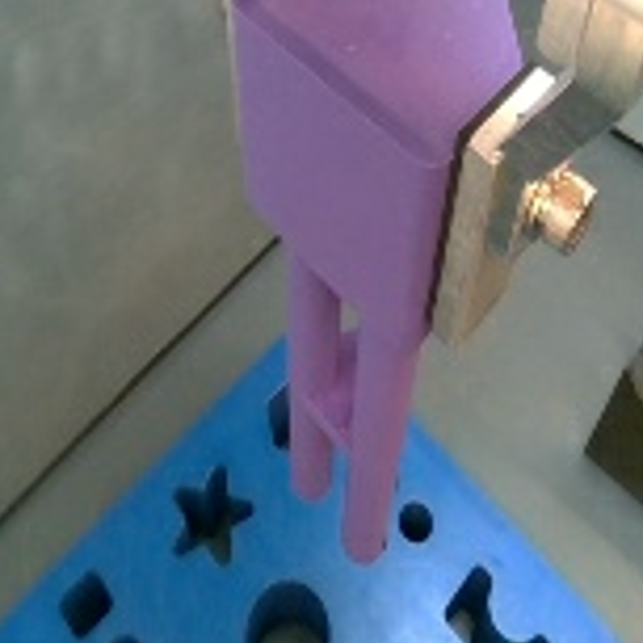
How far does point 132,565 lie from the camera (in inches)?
13.94

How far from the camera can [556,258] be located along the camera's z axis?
0.524m

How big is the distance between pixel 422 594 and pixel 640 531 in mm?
167

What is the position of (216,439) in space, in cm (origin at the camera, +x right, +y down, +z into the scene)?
(-6.2, 5.3, 39.1)

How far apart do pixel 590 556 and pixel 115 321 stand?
332 millimetres

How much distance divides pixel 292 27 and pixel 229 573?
0.878 ft

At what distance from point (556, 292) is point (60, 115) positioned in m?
0.370

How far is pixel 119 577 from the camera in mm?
350

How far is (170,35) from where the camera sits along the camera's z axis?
465 mm

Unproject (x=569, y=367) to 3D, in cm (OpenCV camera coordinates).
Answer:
(18.0, 2.5, 47.6)

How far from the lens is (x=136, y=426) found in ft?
1.483

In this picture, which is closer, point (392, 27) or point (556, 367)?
point (392, 27)

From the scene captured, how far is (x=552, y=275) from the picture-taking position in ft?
1.695

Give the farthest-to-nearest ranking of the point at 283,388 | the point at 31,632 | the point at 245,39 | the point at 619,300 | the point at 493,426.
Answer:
the point at 619,300
the point at 493,426
the point at 283,388
the point at 31,632
the point at 245,39

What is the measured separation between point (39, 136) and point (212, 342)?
0.511 ft

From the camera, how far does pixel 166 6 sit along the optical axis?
46.4 centimetres

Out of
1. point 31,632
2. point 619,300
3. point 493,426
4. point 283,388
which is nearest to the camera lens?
point 31,632

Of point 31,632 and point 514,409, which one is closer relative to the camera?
point 31,632

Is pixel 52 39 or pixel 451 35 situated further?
pixel 52 39

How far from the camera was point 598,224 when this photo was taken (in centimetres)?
54.1

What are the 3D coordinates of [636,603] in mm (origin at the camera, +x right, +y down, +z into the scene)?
(192, 129, 397)

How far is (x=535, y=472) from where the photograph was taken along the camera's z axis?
437 mm

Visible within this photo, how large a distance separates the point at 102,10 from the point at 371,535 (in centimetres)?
34.8
